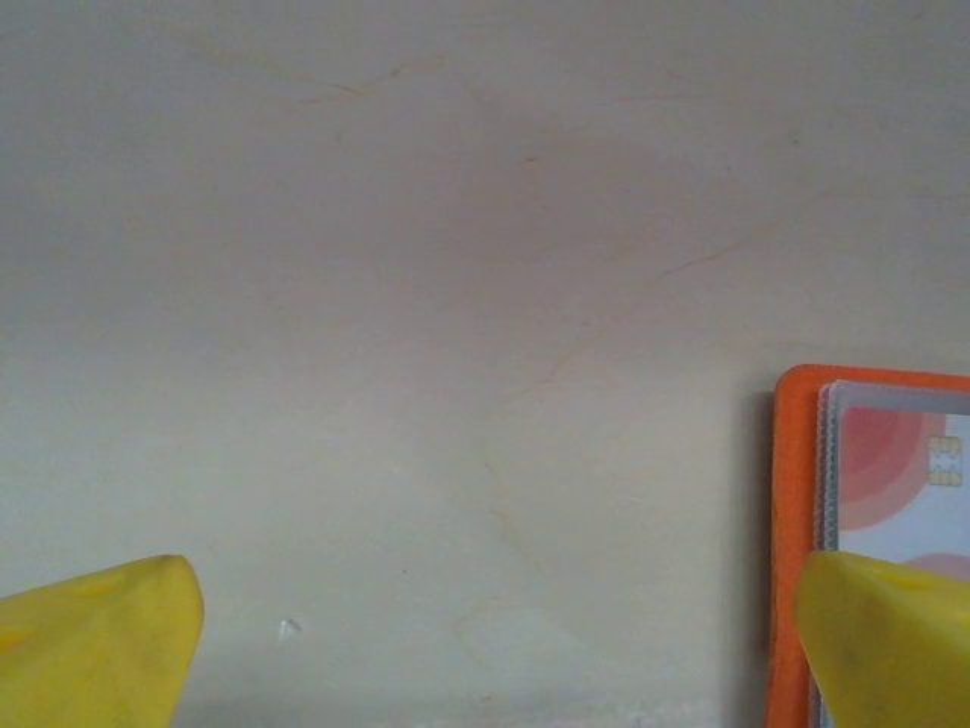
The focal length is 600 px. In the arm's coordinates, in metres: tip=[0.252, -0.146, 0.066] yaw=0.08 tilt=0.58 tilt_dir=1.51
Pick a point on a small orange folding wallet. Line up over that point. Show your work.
Small orange folding wallet: at (867, 470)
Spot straight below the gripper: (476, 533)
Error right in the image: about 0.093 m
Error up in the image: about 0.014 m
Image right, in the arm's axes = (cos(yaw), sin(yaw)) = (cos(0.08), sin(0.08)) = (0.997, 0.080)
Image up, in the arm's axes = (-sin(yaw), cos(yaw)) = (-0.080, 0.997)
Move = error right * image right + error up * image up = 0.093 * (0.997, 0.080) + 0.014 * (-0.080, 0.997) = (0.092, 0.021) m
New position = tip + move = (0.252, -0.146) + (0.092, 0.021) = (0.344, -0.125) m
Distance to move = sqrt(0.092^2 + 0.021^2) = 0.094 m
Lined up already (within 0.02 m)? 0.094 >= 0.02, so no
